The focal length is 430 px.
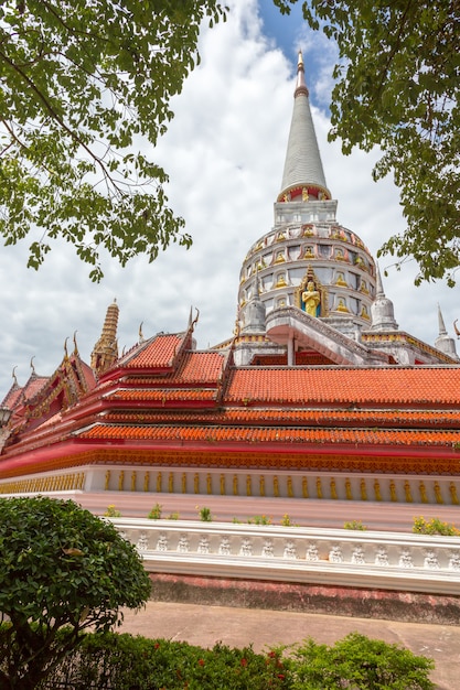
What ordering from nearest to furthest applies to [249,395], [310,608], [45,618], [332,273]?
1. [45,618]
2. [310,608]
3. [249,395]
4. [332,273]

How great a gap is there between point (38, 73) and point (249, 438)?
319 inches

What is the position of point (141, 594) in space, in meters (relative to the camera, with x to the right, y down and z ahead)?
(-0.70, 1.99, 3.40)

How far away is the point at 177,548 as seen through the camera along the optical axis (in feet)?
24.4

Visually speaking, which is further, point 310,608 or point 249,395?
point 249,395

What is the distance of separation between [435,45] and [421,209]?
7.25ft

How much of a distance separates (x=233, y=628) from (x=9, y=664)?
124 inches

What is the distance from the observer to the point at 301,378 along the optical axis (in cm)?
1299

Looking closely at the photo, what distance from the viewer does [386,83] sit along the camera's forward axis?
5863 mm

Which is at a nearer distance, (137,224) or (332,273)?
(137,224)

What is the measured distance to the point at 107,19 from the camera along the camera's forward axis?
18.2 ft

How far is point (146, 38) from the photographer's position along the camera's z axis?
18.9ft

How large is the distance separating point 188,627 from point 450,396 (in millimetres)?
8813

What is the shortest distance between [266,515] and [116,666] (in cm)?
653

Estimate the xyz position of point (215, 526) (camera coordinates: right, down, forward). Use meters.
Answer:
(-0.25, 3.20, 7.53)

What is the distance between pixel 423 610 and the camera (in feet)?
20.1

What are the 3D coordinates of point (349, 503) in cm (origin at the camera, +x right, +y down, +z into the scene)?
(260, 345, 930)

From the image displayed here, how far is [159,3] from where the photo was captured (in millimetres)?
4645

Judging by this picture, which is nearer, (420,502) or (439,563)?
(439,563)

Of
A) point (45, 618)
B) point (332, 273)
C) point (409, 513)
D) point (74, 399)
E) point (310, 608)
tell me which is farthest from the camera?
point (332, 273)

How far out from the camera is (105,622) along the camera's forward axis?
318 cm

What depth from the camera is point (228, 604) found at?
259 inches

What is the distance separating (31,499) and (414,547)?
587 cm
